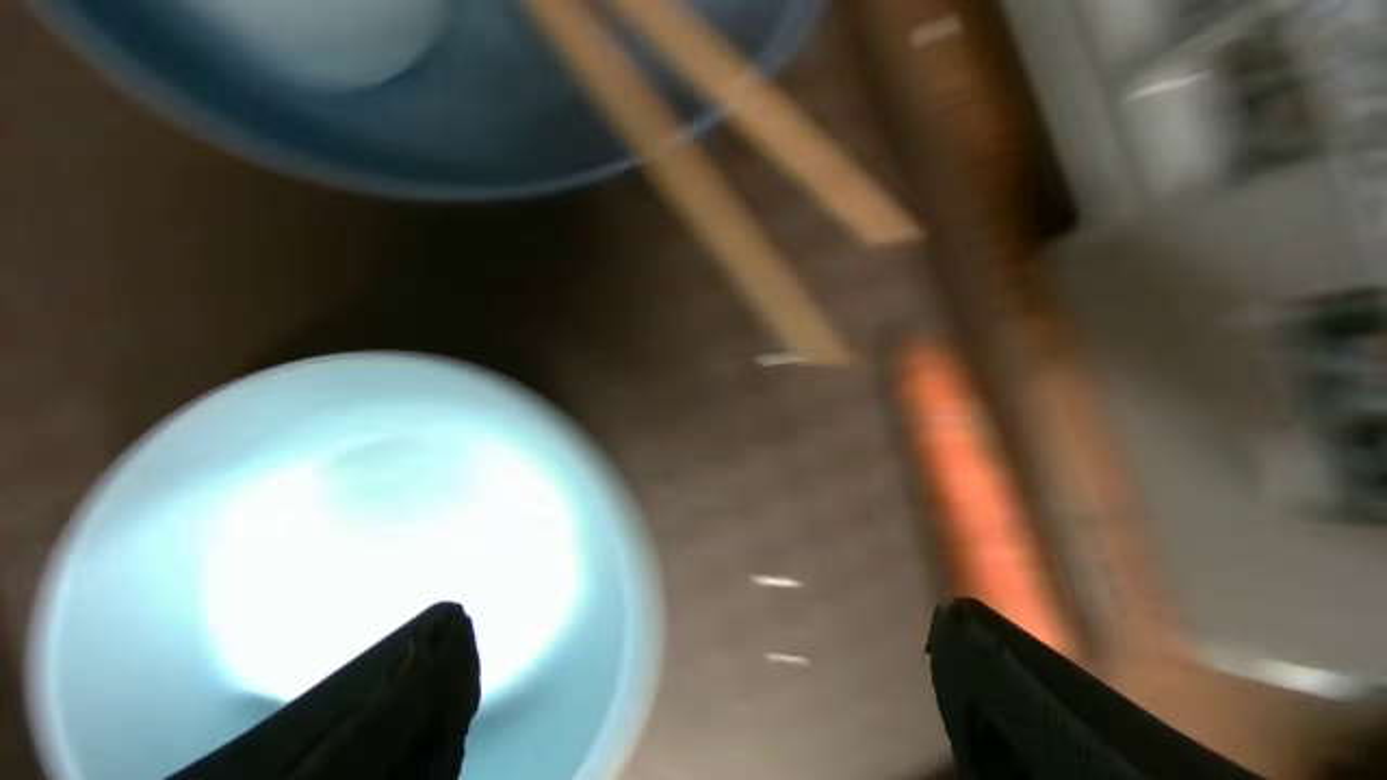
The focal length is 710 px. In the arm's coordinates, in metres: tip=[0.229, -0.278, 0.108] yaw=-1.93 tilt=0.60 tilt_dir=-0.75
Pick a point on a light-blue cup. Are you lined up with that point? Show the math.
Light-blue cup: at (373, 486)
Spot straight below the gripper: (600, 542)
Error right in the picture: about -0.062 m
Error up in the picture: about 0.016 m
Picture right, in the arm's axes = (cos(yaw), sin(yaw)) = (cos(-1.93), sin(-1.93)) = (-0.352, -0.936)
Picture up, in the arm's axes = (-sin(yaw), cos(yaw)) = (0.936, -0.352)
Move = error right * picture right + error up * picture up = -0.062 * (-0.352, -0.936) + 0.016 * (0.936, -0.352) = (0.037, 0.052) m
Target = tip + move = (0.229, -0.278) + (0.037, 0.052) = (0.266, -0.226) m
Length of the move = sqrt(0.037^2 + 0.052^2) = 0.064 m
Lined up (within 0.02 m)? 0.064 >= 0.02, so no
